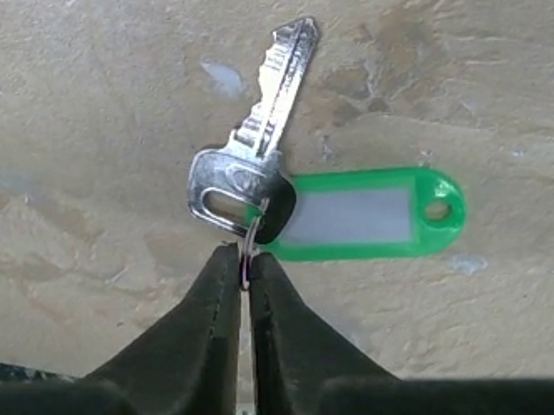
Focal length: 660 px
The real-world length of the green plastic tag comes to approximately 0.038 meters.
